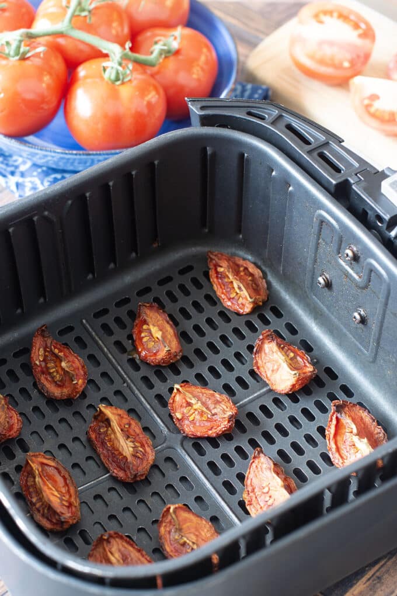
> How much is the width of the roasted tomato wedge seen at column 50, row 492, in centimeters? Number only.
2.7
> Estimate how far from the lens the roasted tomato wedge seen at column 50, row 492 is. [centimeters] Number only.
67.3
> I'm curious how wide the fresh red tomato seen at column 113, row 108 is. [centimeters] Number only.
6.2
> Please determine how far apart the fresh red tomato seen at column 113, row 108 and the roasted tomato wedge seen at column 50, row 492 are. [centimeters] Number only.
25.5
